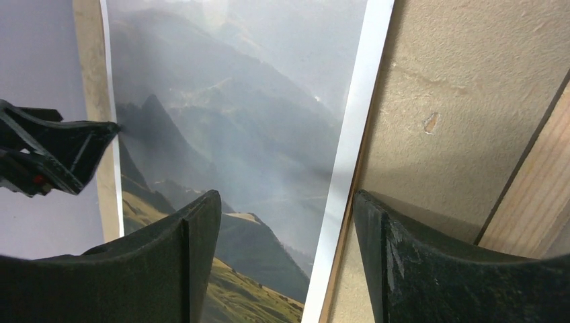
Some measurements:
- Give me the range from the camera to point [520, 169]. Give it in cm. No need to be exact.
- Roughly 11 cm
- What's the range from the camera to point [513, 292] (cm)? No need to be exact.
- Roughly 5 cm
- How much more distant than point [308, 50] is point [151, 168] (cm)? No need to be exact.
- Roughly 14 cm
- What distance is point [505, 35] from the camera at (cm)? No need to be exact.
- Roughly 10 cm
